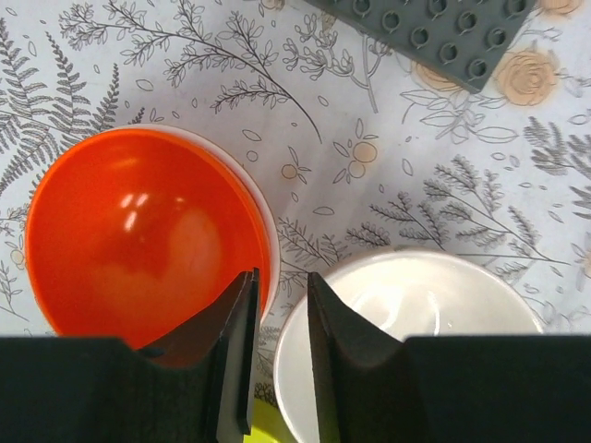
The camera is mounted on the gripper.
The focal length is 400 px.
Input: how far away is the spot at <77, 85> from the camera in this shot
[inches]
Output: 8.9 in
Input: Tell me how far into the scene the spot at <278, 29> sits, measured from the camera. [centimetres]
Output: 21.0 cm
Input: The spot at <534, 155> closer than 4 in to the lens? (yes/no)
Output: No
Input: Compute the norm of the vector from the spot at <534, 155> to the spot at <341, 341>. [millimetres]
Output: 183 mm
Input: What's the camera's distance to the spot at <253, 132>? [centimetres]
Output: 22.1 cm
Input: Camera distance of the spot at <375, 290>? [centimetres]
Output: 22.6 cm
